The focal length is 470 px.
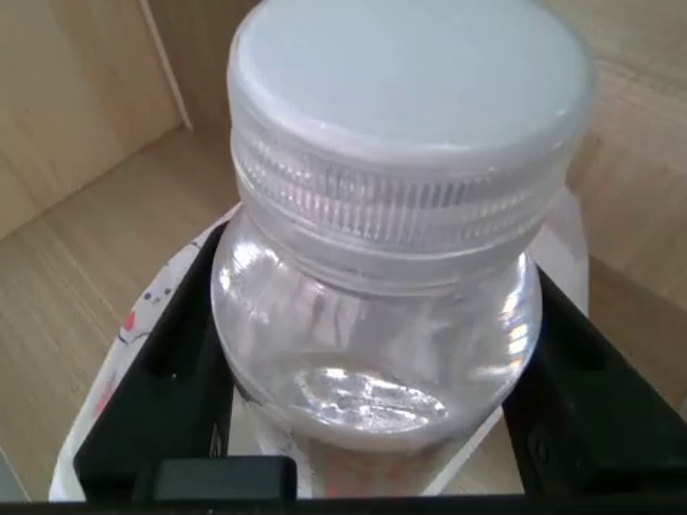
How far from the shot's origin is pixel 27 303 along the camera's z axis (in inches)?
16.09

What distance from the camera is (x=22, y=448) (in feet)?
1.112

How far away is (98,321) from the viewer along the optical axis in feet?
1.310

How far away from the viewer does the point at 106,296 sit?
413 millimetres

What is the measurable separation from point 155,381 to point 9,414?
1.244ft

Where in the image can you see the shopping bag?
(149, 309)

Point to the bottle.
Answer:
(394,272)

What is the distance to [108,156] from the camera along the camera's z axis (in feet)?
1.689

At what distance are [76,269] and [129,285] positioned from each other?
6.0 centimetres

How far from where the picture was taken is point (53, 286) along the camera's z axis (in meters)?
0.418

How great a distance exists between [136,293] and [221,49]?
0.988ft

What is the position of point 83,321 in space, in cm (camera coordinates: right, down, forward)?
(-23.3, 5.7, 39.9)

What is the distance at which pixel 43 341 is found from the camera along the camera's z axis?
0.388 meters

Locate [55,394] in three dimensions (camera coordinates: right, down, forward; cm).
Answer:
(-23.7, 11.2, 36.3)

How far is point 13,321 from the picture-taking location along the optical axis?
15.69 inches
